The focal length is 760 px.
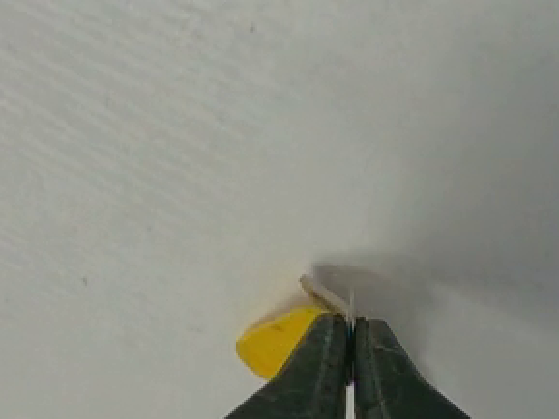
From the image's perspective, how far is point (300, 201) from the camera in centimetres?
16.0

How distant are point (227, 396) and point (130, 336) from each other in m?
0.03

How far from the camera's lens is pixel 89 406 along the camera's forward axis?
228 millimetres

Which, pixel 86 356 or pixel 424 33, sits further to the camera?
pixel 86 356

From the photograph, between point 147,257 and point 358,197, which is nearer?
point 358,197

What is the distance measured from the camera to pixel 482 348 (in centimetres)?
17.0

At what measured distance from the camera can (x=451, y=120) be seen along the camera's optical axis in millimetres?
138

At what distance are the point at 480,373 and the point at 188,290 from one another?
7.2 cm

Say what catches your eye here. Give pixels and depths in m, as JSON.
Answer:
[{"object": "yellow key", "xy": [275, 340], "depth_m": 0.177}]

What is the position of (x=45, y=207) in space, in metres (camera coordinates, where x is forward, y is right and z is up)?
(0.182, -0.053, 0.000)

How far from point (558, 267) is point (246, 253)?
68mm

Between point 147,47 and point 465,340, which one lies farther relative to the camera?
point 465,340

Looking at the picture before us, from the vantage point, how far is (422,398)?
9.5 cm

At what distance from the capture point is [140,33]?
0.15 meters

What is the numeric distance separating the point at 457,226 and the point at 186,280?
2.65 inches

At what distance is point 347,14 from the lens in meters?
0.13

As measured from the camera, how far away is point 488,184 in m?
0.14

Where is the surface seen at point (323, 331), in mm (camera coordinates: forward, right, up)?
(128, 8, -21)
